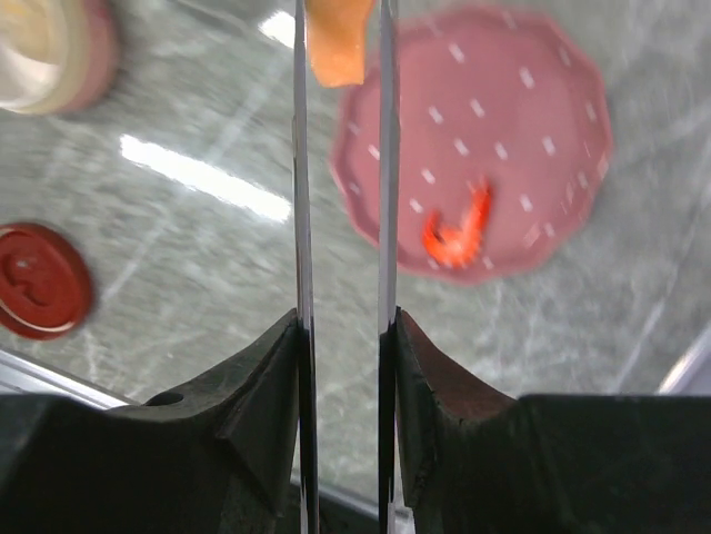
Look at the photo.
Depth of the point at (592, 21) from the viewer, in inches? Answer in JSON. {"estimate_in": 12}
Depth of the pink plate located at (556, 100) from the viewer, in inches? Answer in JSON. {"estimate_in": 12}
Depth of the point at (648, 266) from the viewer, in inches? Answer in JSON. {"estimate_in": 14}
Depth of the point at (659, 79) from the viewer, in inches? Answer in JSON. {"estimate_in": 12}
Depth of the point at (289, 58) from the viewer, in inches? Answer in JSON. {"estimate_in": 13}
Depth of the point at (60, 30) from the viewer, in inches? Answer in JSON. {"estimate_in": 12}
